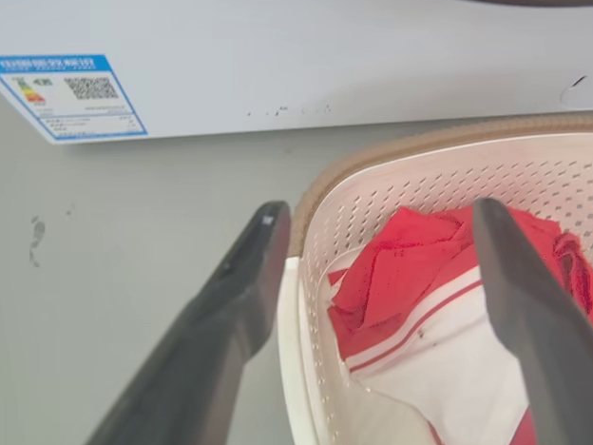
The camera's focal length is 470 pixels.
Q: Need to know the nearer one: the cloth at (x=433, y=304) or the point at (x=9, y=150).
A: the cloth at (x=433, y=304)
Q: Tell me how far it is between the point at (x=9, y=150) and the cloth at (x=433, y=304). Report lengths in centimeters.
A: 38.7 centimeters
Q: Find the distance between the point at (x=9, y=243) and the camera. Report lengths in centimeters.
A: 43.0 centimeters
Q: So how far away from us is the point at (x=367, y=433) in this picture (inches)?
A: 14.3 inches
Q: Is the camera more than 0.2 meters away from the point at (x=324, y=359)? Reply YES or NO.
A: YES
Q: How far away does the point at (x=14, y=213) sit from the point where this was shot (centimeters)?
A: 43.7 centimeters
